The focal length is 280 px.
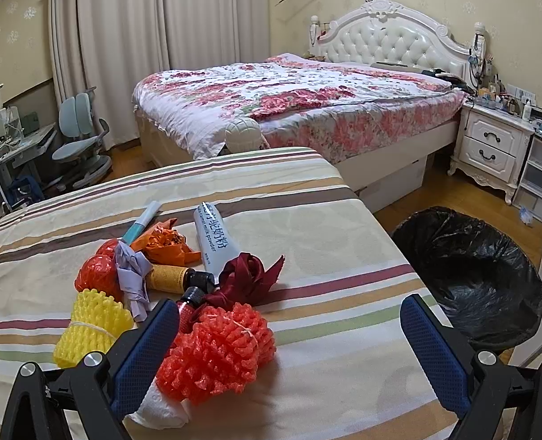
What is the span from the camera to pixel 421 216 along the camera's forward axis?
16.25 inches

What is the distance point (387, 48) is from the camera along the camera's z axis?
194.2cm

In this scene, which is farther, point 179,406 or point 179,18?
point 179,18

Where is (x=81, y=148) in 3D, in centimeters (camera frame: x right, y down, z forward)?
(-157.5, -59.5, 181.6)

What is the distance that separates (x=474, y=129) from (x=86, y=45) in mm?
3345

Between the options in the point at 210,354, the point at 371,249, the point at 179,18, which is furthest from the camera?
the point at 179,18

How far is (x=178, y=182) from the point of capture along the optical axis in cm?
41.5

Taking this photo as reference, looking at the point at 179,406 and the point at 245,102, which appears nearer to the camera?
the point at 179,406

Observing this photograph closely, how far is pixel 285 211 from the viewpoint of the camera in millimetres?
326

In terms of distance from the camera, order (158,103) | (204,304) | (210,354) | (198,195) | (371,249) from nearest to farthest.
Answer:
(210,354), (204,304), (371,249), (198,195), (158,103)

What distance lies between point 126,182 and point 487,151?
1.94 m

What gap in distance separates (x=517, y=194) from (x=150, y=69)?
336.9 cm

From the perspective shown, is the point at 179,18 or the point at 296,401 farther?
the point at 179,18

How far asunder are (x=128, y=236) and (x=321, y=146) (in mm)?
706

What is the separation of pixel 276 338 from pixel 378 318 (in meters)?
0.08

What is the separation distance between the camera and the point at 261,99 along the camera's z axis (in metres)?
0.83

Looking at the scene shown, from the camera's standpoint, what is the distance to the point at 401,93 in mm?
1070

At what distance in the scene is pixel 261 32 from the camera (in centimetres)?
278.8

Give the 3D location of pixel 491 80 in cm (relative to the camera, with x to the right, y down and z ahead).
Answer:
(163.7, -107.5, 135.7)

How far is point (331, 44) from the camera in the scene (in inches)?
95.41

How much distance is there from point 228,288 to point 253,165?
0.27 m

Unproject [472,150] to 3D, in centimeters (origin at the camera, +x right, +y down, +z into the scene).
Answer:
(135.1, -48.2, 143.8)

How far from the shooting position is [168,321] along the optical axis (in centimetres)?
10.2
